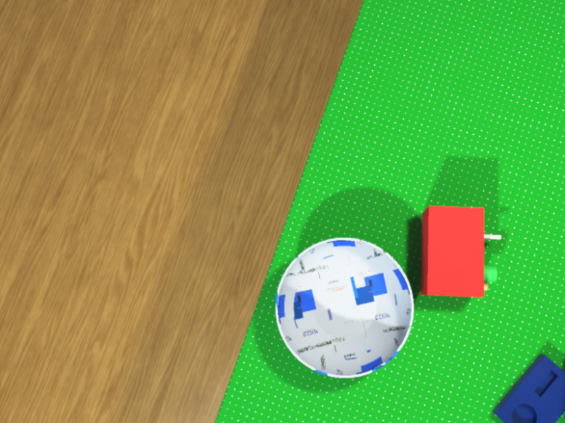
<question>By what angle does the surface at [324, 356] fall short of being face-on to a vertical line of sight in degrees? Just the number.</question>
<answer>53</answer>
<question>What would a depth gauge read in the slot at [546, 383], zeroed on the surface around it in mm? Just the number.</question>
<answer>9</answer>
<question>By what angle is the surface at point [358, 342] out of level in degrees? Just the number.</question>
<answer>36</answer>
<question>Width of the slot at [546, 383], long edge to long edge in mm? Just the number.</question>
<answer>10</answer>
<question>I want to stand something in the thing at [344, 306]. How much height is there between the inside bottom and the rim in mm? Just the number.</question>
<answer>61</answer>
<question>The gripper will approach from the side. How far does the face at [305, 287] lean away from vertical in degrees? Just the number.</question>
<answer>50</answer>
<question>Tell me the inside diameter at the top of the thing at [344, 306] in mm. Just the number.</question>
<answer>151</answer>
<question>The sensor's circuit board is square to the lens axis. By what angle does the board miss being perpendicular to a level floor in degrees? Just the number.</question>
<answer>80</answer>
